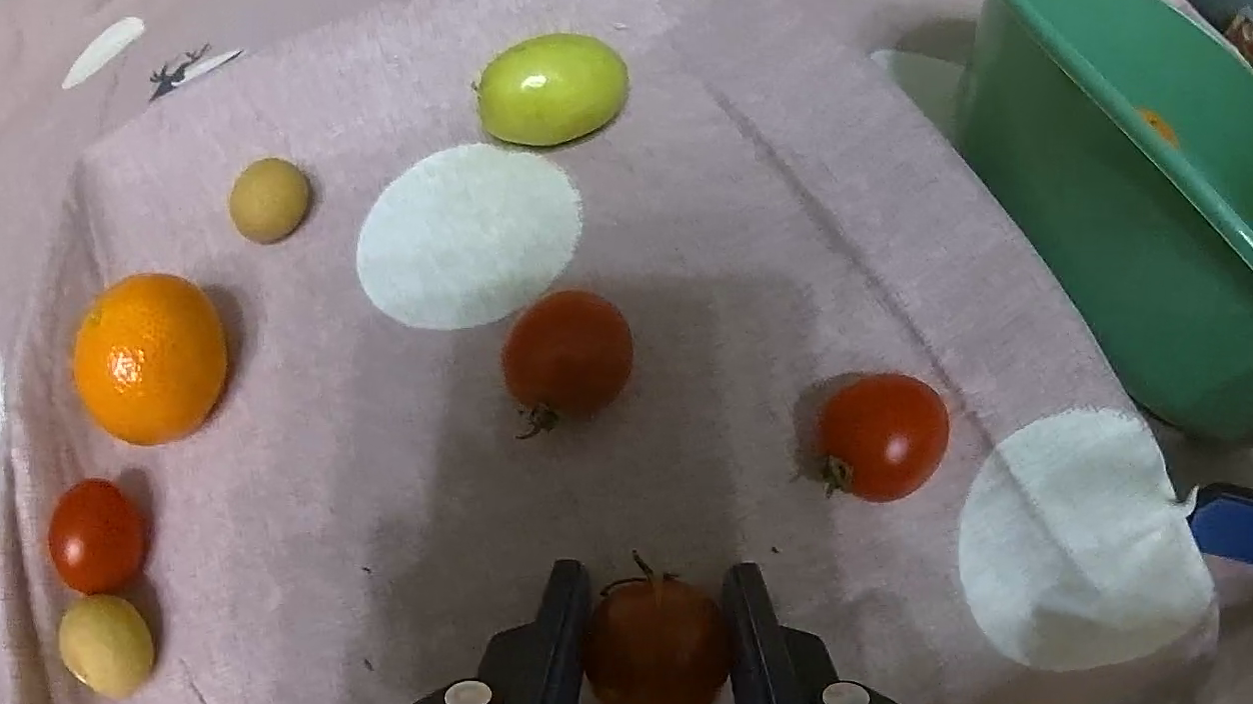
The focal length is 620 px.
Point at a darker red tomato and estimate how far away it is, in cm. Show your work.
Pixel: (567, 355)
Edges: (504, 375), (631, 337)
Size in pixels = sqrt((631 - 504)^2 + (375 - 337)^2) = 133 px
True size ≈ 2.9 cm
Depth = focal length * true size / size in pixels = 620 * 2.9 / 133 = 13.5 cm
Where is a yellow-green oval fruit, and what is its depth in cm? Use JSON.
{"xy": [553, 89], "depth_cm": 15.8}
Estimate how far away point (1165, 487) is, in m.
0.104
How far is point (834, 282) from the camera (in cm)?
15.4
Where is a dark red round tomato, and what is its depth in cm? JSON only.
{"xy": [657, 663], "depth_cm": 10.2}
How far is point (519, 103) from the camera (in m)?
0.158
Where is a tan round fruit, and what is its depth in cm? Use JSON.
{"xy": [269, 200], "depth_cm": 14.9}
